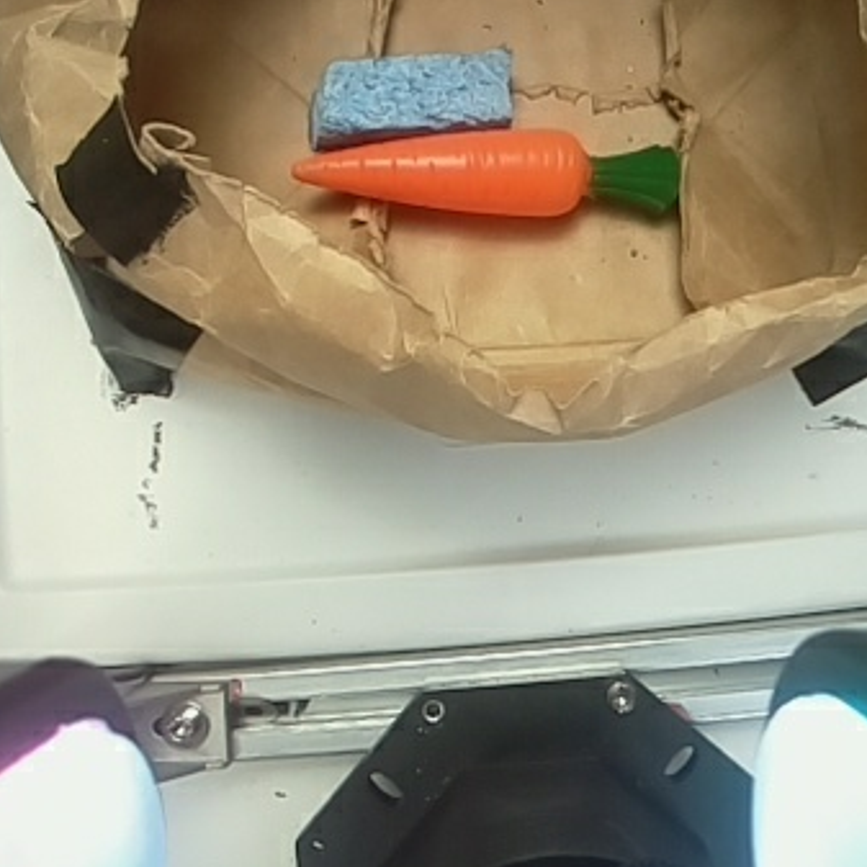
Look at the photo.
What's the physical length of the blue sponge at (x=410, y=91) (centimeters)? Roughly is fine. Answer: 7
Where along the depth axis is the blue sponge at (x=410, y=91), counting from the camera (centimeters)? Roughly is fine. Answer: 27
